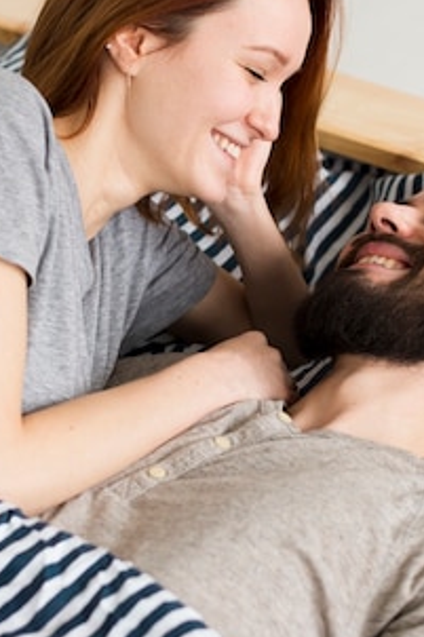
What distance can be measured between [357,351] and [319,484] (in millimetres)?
204

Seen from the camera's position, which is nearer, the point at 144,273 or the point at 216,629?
the point at 216,629

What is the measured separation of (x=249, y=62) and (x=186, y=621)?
2.00 ft

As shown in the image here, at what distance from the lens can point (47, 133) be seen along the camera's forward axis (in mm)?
1568

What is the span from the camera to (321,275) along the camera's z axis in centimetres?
200

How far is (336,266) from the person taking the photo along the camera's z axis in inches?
67.0

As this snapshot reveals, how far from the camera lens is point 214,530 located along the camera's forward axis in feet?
4.68

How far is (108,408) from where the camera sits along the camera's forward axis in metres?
1.54

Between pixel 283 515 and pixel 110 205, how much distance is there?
431 millimetres

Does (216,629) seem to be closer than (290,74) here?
Yes

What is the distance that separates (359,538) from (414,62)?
84.3 inches

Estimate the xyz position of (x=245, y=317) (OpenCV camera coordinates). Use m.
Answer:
(0.04, 0.00, 1.93)

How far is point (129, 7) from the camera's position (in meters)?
1.63

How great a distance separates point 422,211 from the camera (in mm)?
1691

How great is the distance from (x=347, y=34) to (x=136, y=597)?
7.60 feet

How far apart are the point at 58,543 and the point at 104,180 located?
432 millimetres

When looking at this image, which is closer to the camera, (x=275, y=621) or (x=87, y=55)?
(x=275, y=621)

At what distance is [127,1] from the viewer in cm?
163

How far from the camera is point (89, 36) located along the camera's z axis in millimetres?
1657

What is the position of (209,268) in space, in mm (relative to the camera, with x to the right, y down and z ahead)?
(-2, -56, 1874)

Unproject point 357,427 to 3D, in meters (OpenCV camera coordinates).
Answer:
(0.14, 0.10, 1.59)
